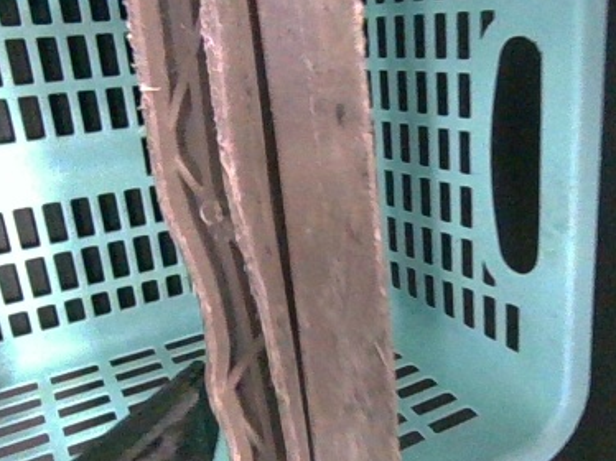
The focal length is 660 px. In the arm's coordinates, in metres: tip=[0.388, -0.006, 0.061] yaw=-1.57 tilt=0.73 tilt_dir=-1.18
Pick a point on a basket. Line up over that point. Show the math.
Basket: at (18, 239)
Where the gripper would land: (23, 157)
Offset right in the image ≈ -0.006 m
Offset up in the image ≈ -0.040 m
Image right, in the arm's axes = (cos(yaw), sin(yaw)) = (cos(-1.57), sin(-1.57)) = (0.001, -1.000)
Image up, in the arm's axes = (-sin(yaw), cos(yaw)) = (1.000, 0.001)
Move = offset right × image right + offset up × image up = -0.006 × (0.001, -1.000) + (-0.040) × (1.000, 0.001) = (-0.040, 0.006) m
Target = tip + move = (0.388, -0.006) + (-0.040, 0.006) = (0.348, 0.000) m
Distance to move = √((-0.040)² + 0.006²) = 0.040 m
Lined up before moving (within 0.02 m)? 0.040 ≥ 0.02, so no
